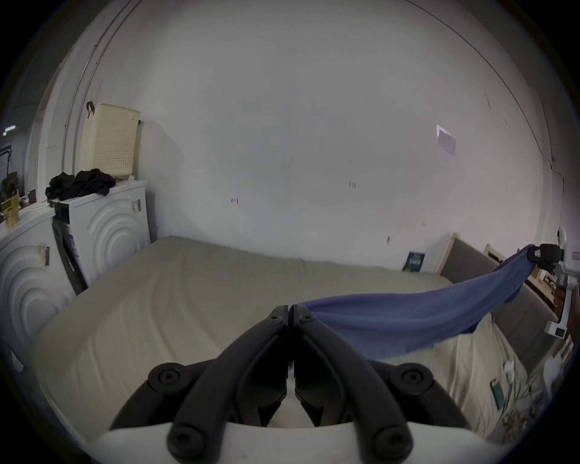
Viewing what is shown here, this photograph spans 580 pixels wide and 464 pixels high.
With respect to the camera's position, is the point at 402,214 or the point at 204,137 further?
the point at 402,214

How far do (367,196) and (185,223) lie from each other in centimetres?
115.6

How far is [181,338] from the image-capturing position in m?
0.362

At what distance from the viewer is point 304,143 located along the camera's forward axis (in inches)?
32.94

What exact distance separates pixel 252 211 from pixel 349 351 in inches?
37.66

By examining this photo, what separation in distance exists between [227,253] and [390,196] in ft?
3.284

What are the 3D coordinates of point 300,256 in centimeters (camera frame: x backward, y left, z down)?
(-104.8, -6.4, 14.3)

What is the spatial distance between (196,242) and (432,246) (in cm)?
164.2

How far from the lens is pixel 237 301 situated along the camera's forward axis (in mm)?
568

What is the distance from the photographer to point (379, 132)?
788mm

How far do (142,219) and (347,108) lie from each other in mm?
1391

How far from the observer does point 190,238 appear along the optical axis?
103.8 cm

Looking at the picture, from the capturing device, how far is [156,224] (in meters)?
1.021

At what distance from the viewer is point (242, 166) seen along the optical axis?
34.87 inches

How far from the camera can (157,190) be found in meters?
0.939

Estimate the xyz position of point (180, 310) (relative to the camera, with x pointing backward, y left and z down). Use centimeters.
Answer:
(-45.1, 36.1, 25.6)

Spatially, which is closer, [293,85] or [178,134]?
[293,85]

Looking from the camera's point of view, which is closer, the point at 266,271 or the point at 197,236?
the point at 266,271

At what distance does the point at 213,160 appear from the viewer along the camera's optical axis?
87.6 cm

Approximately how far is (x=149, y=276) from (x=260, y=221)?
65.3 cm

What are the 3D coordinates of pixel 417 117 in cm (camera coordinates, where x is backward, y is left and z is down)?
(-72.4, -80.3, -73.4)
